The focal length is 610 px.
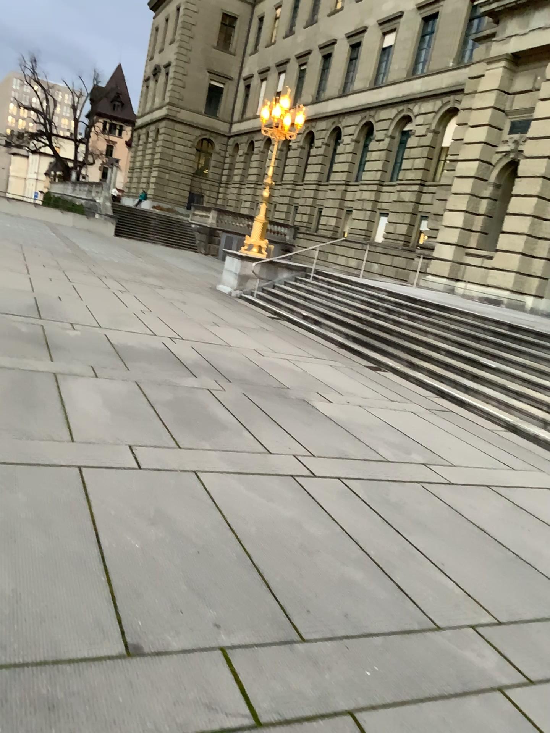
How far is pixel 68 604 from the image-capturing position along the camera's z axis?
245cm

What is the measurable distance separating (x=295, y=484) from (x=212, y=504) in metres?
0.82

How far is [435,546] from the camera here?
3779 millimetres

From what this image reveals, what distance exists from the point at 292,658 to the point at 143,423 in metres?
2.63

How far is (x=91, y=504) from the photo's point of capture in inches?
130

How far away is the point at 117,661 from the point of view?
2.20 metres

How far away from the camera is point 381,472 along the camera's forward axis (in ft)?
16.2

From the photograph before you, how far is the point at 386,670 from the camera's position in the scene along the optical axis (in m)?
2.50

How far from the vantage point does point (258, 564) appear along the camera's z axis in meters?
3.08

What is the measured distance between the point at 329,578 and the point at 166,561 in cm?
84

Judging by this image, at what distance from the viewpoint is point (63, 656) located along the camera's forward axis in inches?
85.6

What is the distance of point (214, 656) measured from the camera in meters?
2.35

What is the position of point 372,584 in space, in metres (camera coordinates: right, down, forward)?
(0.51, 1.17, 3.15)

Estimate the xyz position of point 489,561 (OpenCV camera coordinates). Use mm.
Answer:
(1338, 1257, 3771)

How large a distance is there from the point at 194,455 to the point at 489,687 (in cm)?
246

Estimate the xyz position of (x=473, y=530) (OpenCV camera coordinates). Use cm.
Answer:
(137, 118, 420)

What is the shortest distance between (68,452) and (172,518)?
964 millimetres
